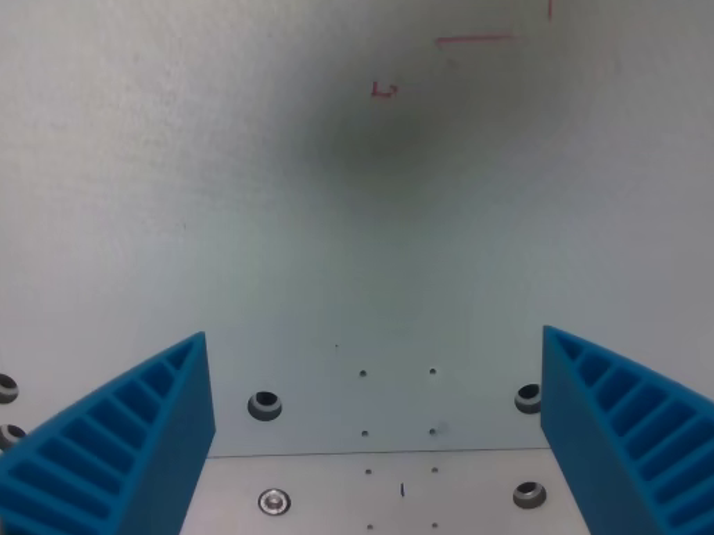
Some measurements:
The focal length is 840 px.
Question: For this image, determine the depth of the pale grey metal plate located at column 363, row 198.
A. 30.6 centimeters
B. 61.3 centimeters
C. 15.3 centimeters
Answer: A.

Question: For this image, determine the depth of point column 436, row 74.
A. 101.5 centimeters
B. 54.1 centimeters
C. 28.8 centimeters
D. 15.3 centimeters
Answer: C.

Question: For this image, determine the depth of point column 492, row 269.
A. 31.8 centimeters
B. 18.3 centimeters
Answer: A.

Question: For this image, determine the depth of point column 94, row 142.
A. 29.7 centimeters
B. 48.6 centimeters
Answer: A.

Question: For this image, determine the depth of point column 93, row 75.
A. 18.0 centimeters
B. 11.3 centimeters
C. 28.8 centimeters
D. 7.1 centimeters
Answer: C.

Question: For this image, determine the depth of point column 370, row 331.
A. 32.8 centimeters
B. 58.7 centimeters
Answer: A.

